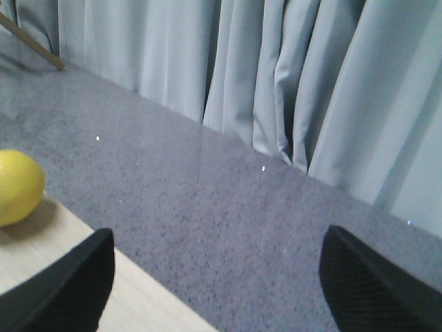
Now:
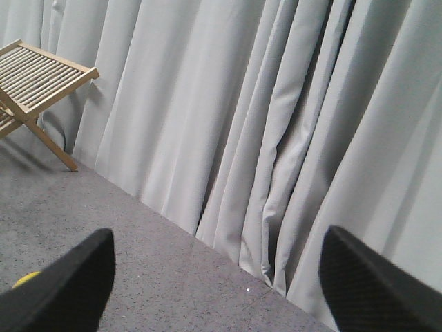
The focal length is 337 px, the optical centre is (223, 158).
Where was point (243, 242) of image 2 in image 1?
[255, 120]
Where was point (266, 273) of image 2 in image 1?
[283, 149]
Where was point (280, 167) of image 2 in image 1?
[292, 10]
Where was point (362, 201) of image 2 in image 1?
[403, 36]
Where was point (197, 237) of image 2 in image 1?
[204, 124]
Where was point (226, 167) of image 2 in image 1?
[225, 28]
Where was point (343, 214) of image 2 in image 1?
[377, 57]
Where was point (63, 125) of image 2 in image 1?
[42, 21]
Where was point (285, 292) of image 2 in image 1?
[306, 166]
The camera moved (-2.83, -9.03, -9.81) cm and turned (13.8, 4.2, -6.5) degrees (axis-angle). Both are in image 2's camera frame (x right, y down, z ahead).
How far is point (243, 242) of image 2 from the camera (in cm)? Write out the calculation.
Match in image 1: (255, 120)
Lens distortion: small
Without the rotation = (255, 120) rotated by (-13.8, -4.2, 6.5) degrees = (230, 204)
Disparity in y = 204 - 242 = -38 px
Pixels from centre = 204 - 158 = 46 px
Depth = (focal length * move down - pixels from centre * move ahead) / disparity = (337 * (-9.03) - 46 * (-9.81)) / (-38) = (-3043.11 - (-451.26)) / (-38) = -2591.85 / (-38) = 68.2 cm
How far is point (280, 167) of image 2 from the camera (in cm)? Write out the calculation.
Match in image 1: (292, 10)
Lens distortion: small
Without the rotation = (292, 10) rotated by (-13.8, -4.2, 6.5) degrees = (273, 107)
Disparity in y = 107 - 167 = -60 px
Pixels from centre = 107 - 158 = -51 px
Depth = (focal length * move down - pixels from centre * move ahead) / disparity = (337 * (-9.03) - (-51) * (-9.81)) / (-60) = (-3043.11 - 500.31) / (-60) = -3543.42 / (-60) = 59.1 cm
